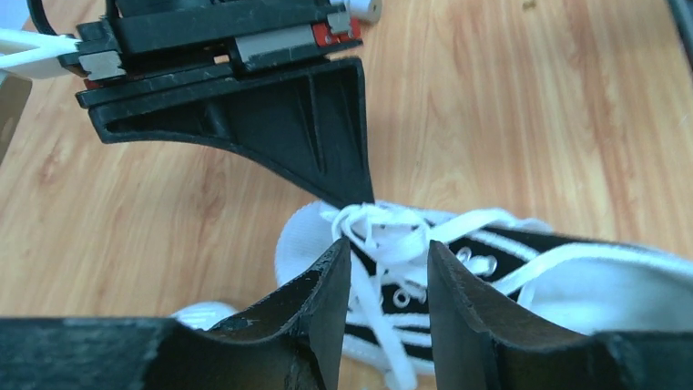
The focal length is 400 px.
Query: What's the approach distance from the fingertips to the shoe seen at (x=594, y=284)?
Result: 13 millimeters
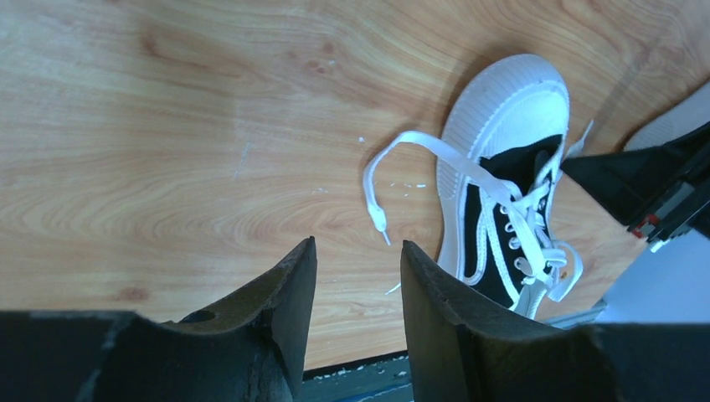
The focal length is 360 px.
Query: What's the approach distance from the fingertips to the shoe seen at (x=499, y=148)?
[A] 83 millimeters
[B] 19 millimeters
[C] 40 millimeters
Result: [A]
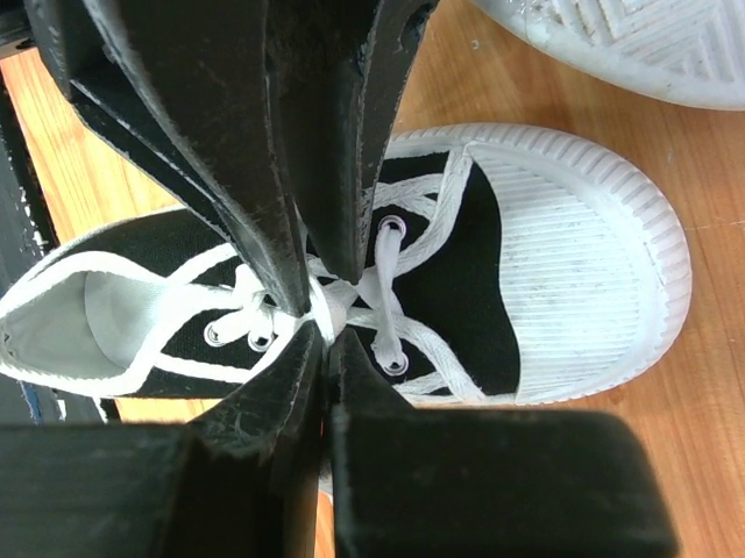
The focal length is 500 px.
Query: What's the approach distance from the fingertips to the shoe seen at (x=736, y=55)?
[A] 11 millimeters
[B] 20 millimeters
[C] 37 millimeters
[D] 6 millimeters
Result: [C]
